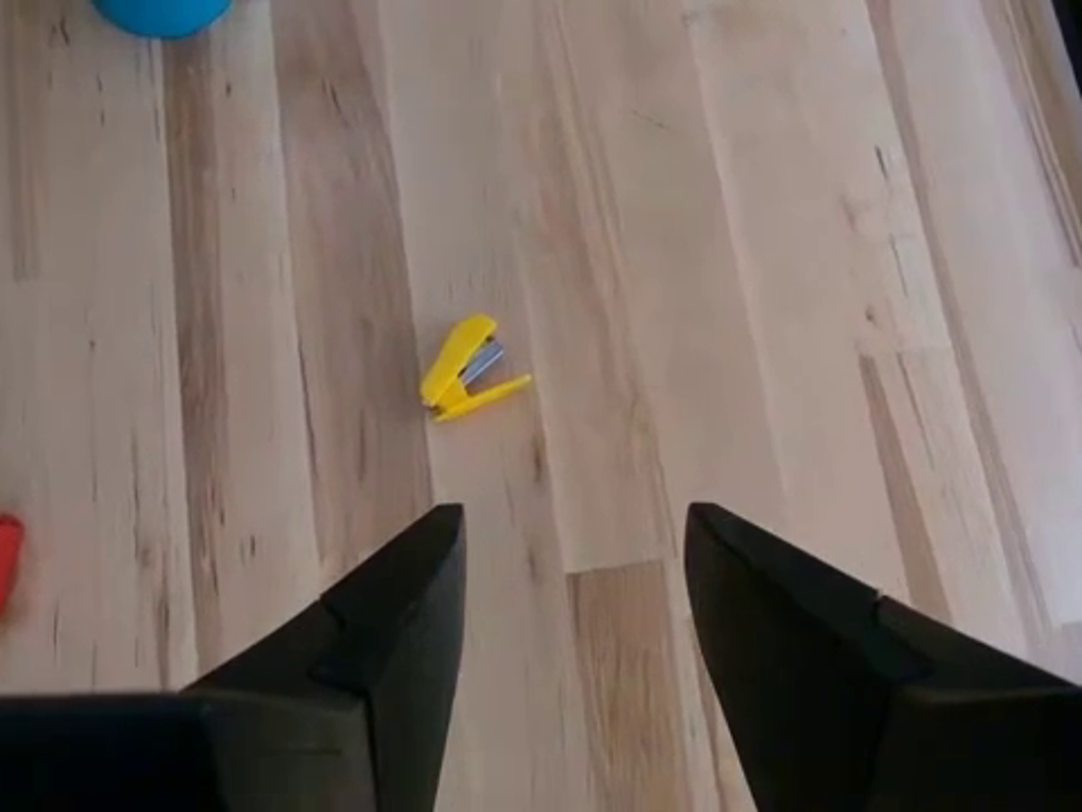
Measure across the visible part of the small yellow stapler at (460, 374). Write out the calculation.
True size ≈ 3.7 cm
Edge pixels: (421, 399), (501, 348)
Size in pixels = √((501 − 421)² + (399 − 348)²) = 95 px
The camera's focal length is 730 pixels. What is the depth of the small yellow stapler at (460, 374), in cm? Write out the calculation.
Distance = focal length × true size ÷ size in pixels = 730 × 3.7 ÷ 95 = 28.4 cm
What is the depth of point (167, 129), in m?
0.288
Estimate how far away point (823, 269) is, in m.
0.306
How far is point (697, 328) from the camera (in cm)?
29.5
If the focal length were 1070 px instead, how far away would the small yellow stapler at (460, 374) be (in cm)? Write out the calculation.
Distance = focal length × true size ÷ size in pixels = 1070 × 3.7 ÷ 95 = 41.7 cm
